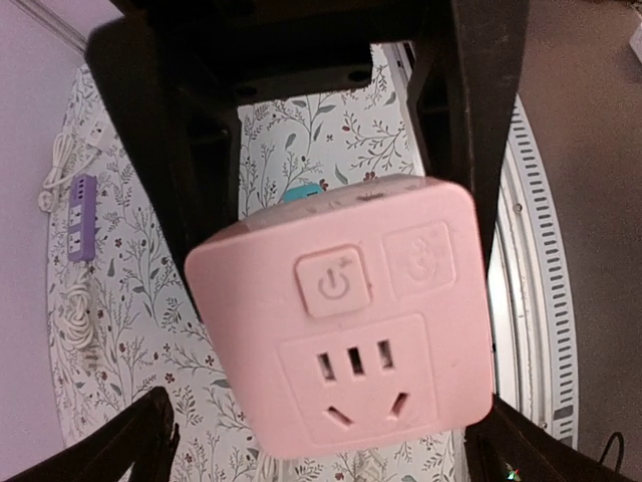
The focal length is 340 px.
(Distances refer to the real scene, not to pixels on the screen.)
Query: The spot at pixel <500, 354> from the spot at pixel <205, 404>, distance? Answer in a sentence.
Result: Measured in 3D, the distance from the spot at pixel <500, 354> to the spot at pixel <205, 404> is 0.389 m.
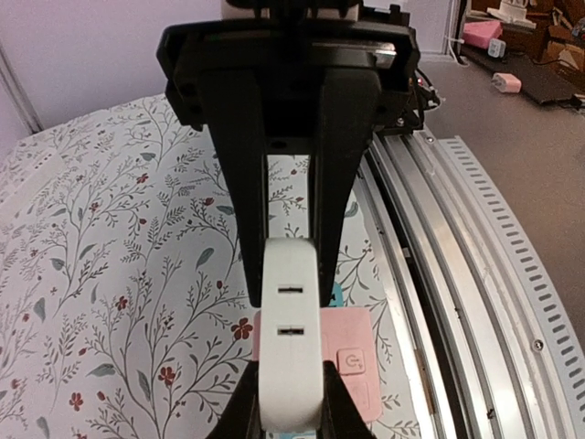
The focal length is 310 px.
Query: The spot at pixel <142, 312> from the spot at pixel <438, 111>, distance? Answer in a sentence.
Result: Measured in 3D, the distance from the spot at pixel <142, 312> to the spot at pixel <438, 111> is 0.469 m.
